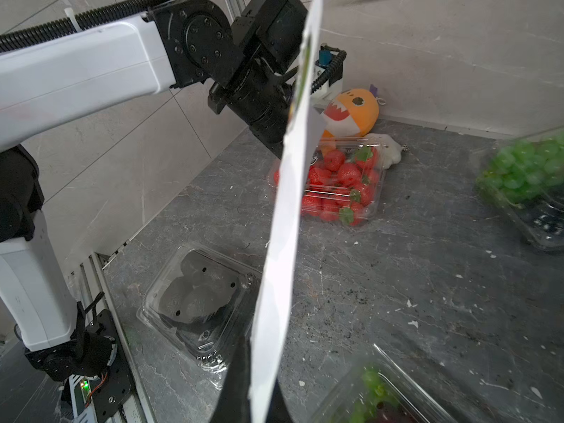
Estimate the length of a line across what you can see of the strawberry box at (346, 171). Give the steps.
Actual span ≈ 16.0 cm
Edges: (336, 222), (353, 138)
Span in pixels = √((353 − 336)² + (222 − 138)²) = 86 px
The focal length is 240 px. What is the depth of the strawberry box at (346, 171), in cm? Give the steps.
Distance = focal length × actual span / span in pixels = 240 × 16.0 / 86 = 44.7 cm
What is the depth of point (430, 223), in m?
0.378
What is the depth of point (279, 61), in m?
0.258
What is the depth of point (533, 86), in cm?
37.0
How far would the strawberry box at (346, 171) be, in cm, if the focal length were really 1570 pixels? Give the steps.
Distance = focal length × actual span / span in pixels = 1570 × 16.0 / 86 = 292.1 cm
